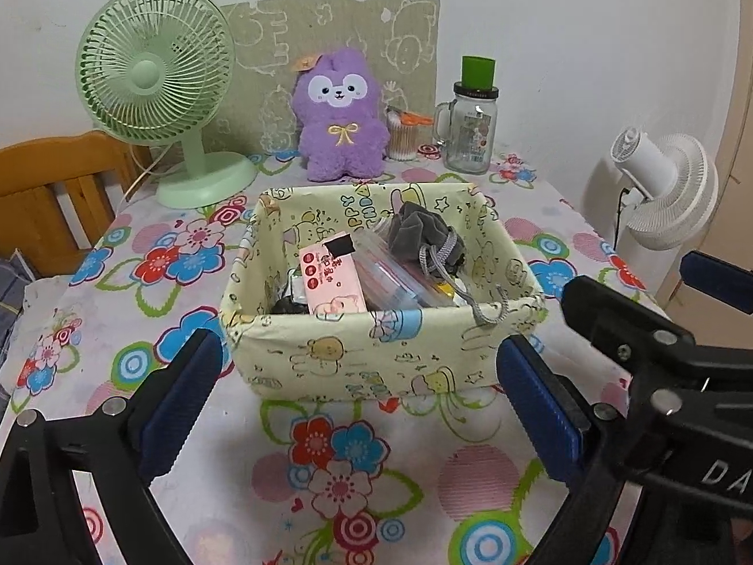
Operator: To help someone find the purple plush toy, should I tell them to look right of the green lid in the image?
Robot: No.
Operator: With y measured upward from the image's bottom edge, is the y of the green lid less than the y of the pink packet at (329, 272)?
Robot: No.
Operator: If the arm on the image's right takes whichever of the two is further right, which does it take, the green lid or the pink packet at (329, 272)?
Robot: The green lid.
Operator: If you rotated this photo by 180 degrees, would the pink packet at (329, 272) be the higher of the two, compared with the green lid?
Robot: Yes.
